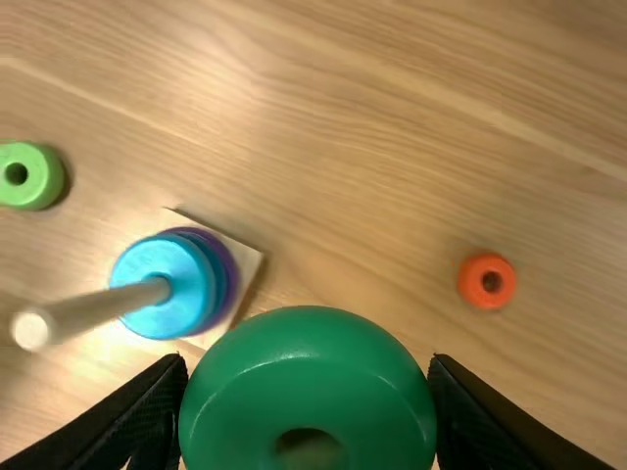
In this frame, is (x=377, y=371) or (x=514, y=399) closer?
(x=377, y=371)

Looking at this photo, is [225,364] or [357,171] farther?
[357,171]

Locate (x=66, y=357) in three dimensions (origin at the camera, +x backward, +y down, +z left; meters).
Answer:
(-0.300, 0.097, 0.192)

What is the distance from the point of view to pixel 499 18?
0.308 metres

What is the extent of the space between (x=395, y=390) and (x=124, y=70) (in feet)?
1.062

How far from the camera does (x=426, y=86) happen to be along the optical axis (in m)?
0.307

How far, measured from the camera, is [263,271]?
0.995 feet

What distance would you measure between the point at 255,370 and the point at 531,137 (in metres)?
0.321

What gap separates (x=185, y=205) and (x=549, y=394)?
1.092ft

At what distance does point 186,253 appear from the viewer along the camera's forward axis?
8.80 inches

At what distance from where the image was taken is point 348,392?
77 mm

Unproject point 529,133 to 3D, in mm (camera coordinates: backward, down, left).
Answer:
(-308, -84, -182)

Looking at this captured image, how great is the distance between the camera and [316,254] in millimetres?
304

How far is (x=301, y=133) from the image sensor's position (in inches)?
11.99

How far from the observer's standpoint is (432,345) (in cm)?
30.6

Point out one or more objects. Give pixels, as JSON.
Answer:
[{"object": "dark green ring", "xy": [306, 380]}]

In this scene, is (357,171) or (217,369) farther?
(357,171)

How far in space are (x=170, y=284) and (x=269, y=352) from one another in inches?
6.36
